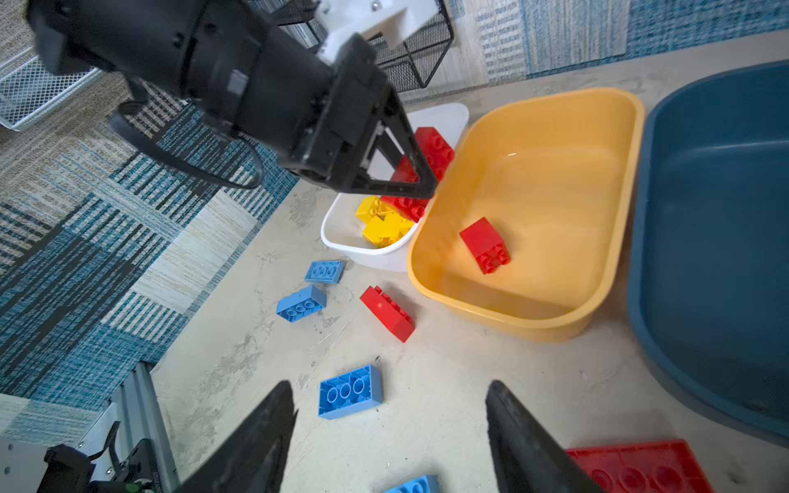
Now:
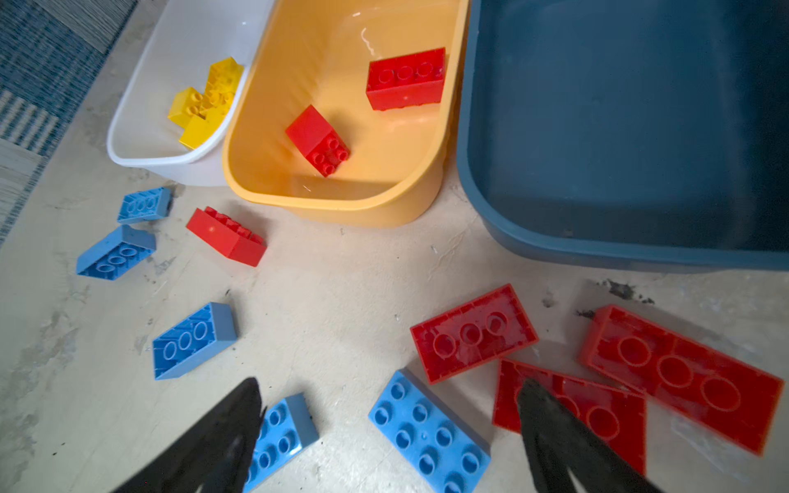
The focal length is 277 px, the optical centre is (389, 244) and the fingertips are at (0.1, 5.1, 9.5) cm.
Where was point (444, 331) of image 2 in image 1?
[600, 466]
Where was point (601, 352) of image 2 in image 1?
out of view
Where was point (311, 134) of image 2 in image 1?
[483, 241]
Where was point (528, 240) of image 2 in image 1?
[710, 401]
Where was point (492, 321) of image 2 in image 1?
[661, 475]
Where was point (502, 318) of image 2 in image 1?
[675, 476]
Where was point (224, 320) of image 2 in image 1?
[376, 383]
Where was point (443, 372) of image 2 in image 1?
out of view
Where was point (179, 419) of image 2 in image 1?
[323, 458]
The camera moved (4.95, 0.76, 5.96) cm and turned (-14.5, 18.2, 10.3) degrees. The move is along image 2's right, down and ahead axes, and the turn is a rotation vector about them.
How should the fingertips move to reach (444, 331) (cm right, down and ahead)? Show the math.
In image 1: (600, 466)
Lens distortion: small
Corrected for the turn = (600, 466) rotated by (14.5, -18.2, -10.3) degrees = (489, 323)
Shift in x = 489 − 444 = 45 px
Pixels from centre = 489 − 389 = 100 px
Depth = (focal length × move right − pixels from centre × move ahead) / shift = (277 × 4.95 − 100 × 5.96) / 45 = (1371.15 − 596) / 45 = 775.15 / 45 = 17.2 cm
Right of the camera ≈ 3.4 cm
Down from the camera ≈ 5.0 cm
From the fingertips = (right, down, depth) − fingertips = (3.4, 5.0, 17.2) − (0.1, 5.1, 9.5) = (3.3, -0.1, 7.7) cm
Between the fingers? no
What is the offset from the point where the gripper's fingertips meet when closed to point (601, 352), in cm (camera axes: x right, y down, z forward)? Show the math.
In image 1: out of view, so can't triangulate
Depth by eye ≈ 14.5 cm
Right of the camera ≈ 11.1 cm
Down from the camera ≈ 5.3 cm
From the fingertips = (right, down, depth) − fingertips = (11.1, 5.3, 14.5) − (0.1, 5.1, 9.5) = (11.0, 0.2, 5.0) cm
Between the fingers? no
